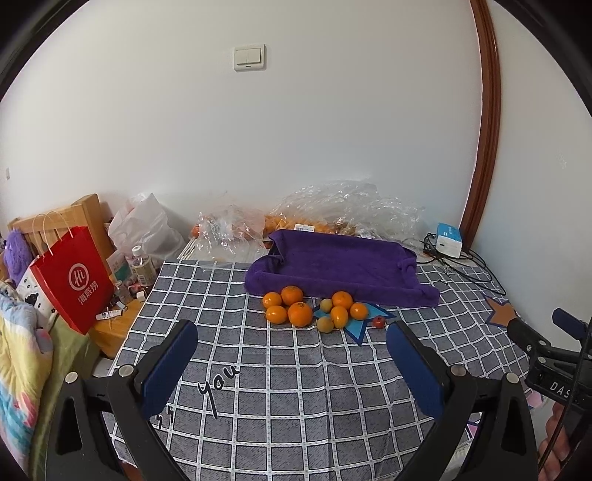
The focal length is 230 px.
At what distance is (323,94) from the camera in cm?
51.4

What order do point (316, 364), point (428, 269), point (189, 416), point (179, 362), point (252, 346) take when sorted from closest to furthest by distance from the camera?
point (179, 362) < point (189, 416) < point (316, 364) < point (252, 346) < point (428, 269)

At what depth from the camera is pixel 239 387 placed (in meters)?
0.267

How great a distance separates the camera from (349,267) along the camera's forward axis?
1.705 feet

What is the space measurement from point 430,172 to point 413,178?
7.2 centimetres

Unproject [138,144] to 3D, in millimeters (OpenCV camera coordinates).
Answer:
(-517, -376, 568)

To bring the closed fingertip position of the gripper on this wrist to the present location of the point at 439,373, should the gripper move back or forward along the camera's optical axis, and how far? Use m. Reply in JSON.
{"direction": "back", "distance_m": 0.068}

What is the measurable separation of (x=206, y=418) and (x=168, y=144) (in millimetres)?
722

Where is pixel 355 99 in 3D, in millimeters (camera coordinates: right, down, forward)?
(180, -447, 518)

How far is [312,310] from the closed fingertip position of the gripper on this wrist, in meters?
0.255

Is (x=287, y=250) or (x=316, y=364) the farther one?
(x=287, y=250)

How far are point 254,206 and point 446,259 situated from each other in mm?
623

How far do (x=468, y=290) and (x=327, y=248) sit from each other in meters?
0.397

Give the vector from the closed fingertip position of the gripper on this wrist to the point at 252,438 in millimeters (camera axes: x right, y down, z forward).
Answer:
(-49, 185, 79)

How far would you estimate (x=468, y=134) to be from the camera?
1.732 feet

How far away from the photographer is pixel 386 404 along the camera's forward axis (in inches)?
9.66

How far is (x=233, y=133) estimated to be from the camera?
577 millimetres

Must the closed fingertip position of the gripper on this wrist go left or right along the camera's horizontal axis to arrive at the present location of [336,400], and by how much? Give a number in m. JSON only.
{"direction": "right", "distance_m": 0.058}

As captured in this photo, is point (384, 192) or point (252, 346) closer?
point (252, 346)

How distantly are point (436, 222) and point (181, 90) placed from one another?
3.166 feet

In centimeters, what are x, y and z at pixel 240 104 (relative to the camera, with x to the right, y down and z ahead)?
(-14.6, -43.0, 53.0)

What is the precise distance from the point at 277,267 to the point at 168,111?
0.586 meters

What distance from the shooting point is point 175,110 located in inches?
20.53

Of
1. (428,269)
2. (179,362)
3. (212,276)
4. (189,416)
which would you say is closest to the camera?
(179,362)

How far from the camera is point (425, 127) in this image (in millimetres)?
542

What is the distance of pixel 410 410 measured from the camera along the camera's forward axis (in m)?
0.233

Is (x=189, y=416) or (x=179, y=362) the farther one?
(x=189, y=416)
